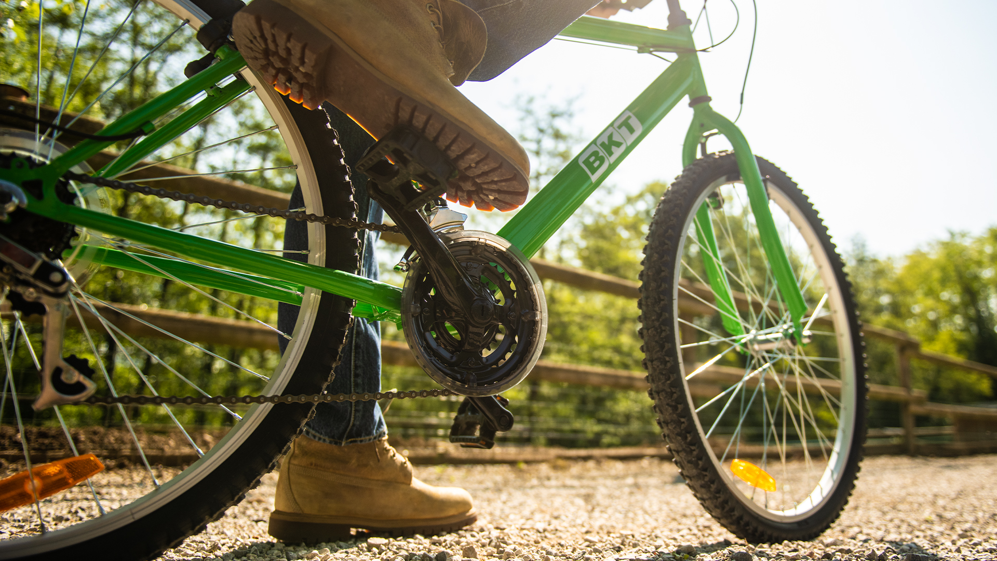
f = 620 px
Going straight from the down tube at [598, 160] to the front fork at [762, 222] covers 0.355 m.
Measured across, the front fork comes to 0.131 m.
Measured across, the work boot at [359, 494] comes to 0.131 m.
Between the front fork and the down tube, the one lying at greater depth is the front fork.
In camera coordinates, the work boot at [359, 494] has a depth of 0.854 m.
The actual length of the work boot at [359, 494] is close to 0.269 m.
